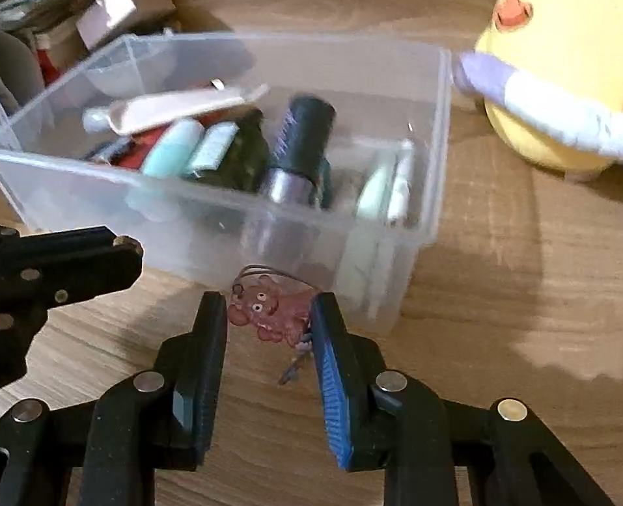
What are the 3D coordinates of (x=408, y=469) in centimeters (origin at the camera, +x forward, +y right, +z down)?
(5.9, 1.7, 3.6)

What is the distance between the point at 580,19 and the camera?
15.0 centimetres

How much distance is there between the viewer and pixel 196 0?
1.077 ft

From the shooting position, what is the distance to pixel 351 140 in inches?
10.91

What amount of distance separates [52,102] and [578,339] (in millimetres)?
351

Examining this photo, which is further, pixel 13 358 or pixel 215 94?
pixel 215 94

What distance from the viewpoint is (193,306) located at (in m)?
0.197

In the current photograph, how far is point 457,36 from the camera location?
305 mm

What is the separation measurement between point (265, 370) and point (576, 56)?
8.73 inches

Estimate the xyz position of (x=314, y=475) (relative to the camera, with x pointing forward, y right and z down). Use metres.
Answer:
(0.143, 0.004, 0.089)

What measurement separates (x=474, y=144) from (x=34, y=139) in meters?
0.311

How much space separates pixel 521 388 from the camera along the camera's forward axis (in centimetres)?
15.7

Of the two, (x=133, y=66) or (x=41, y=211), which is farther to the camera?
(x=133, y=66)

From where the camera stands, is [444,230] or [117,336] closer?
[117,336]

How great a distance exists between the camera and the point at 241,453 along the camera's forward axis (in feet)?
0.489

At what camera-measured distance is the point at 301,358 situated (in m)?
0.171

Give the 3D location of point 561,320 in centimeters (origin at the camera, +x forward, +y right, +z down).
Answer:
(17.5, 12.8, 3.8)

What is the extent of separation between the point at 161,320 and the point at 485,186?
0.209 metres

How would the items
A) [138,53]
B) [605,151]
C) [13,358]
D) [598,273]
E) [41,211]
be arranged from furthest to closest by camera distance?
1. [138,53]
2. [41,211]
3. [598,273]
4. [605,151]
5. [13,358]

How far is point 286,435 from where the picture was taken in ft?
0.506

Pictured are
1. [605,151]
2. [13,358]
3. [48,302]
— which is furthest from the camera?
[605,151]

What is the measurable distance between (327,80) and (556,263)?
0.188 metres

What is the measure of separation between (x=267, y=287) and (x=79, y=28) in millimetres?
342
